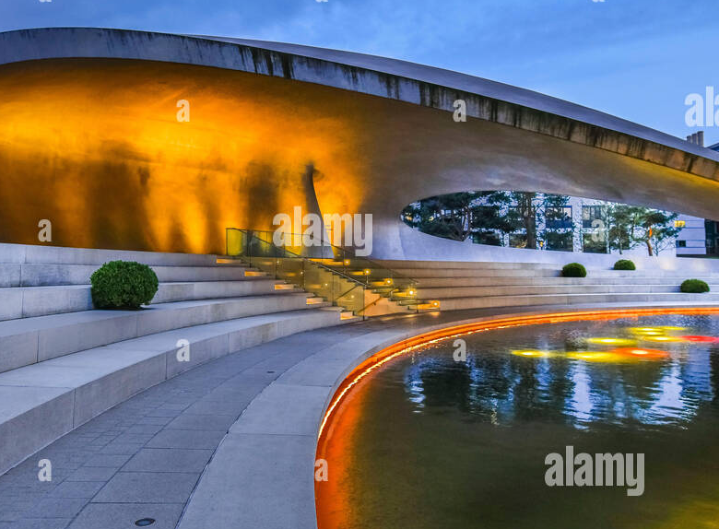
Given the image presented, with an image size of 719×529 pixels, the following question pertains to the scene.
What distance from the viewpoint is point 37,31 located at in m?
9.97

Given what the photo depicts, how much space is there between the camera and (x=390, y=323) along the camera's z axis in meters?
13.8

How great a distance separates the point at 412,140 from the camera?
603 inches

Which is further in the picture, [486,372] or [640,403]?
[486,372]

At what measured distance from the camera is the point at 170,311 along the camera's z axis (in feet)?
27.4

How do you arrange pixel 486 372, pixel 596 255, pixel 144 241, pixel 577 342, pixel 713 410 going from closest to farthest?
pixel 713 410
pixel 486 372
pixel 577 342
pixel 144 241
pixel 596 255

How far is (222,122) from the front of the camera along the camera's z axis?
14.3m

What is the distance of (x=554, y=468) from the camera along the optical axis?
4167 millimetres

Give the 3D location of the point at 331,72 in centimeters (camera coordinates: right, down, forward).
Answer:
(-59, -383, 1117)

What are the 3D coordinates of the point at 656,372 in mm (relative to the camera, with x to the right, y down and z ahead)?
(4204, 1544, 8235)

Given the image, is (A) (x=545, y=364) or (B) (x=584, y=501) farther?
(A) (x=545, y=364)

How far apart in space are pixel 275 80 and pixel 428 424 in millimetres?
8358

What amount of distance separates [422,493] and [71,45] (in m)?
10.2

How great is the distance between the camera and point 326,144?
16192 mm

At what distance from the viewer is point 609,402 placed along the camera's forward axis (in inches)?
249

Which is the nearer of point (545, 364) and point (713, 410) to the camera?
point (713, 410)

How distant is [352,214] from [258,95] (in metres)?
11.4

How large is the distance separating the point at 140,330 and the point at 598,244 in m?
59.7

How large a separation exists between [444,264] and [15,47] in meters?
16.0

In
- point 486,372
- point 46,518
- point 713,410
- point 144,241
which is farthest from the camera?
point 144,241

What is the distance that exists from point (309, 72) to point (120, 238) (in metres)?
8.84

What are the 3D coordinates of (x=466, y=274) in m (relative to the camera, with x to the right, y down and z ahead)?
(4.05, 0.37, 21.75)

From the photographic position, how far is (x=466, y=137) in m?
14.1
